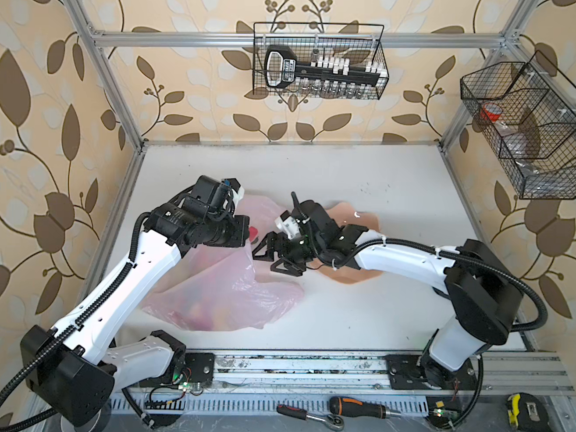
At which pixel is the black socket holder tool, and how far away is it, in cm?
(282, 67), 85.2 cm
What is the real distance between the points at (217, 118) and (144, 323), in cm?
70.0
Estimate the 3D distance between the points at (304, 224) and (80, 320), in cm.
40.3
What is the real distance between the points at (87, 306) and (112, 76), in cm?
83.5
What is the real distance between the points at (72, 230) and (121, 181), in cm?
33.0
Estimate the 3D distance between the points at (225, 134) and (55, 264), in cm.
67.7
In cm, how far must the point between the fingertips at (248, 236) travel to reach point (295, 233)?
11.6
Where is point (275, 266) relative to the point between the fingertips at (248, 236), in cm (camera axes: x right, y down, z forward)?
6.4, 8.9, 6.1
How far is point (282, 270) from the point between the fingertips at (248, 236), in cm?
12.9
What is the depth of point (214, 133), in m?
1.235
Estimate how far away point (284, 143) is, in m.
1.267
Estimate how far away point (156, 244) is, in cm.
49.2
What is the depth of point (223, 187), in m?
0.598
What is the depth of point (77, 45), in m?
0.913
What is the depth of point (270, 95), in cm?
112.8
